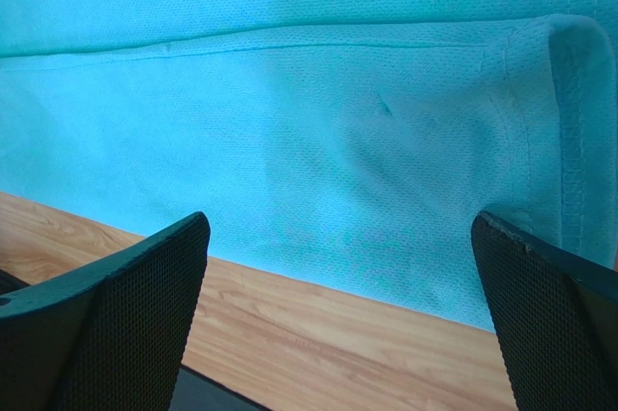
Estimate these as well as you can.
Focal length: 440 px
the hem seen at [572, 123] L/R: right
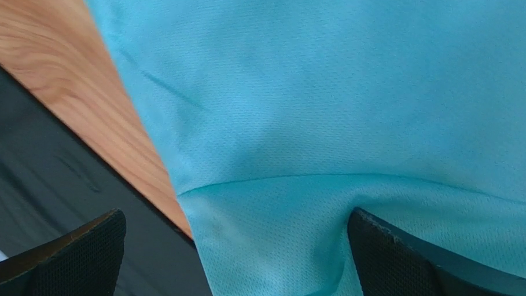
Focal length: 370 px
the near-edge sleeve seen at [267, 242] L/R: right
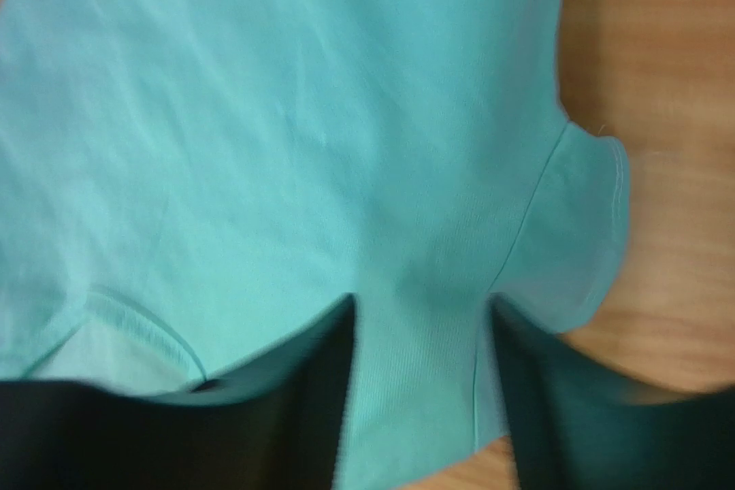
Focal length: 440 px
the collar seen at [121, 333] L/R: left
